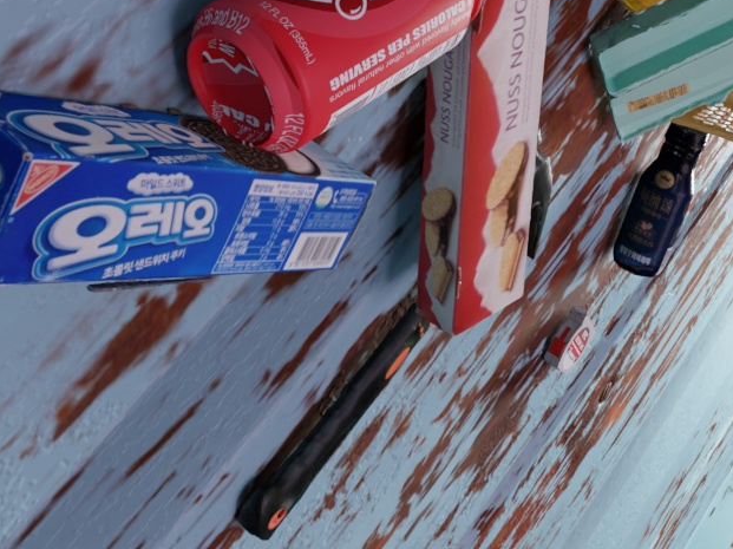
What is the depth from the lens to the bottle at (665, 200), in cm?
108.3
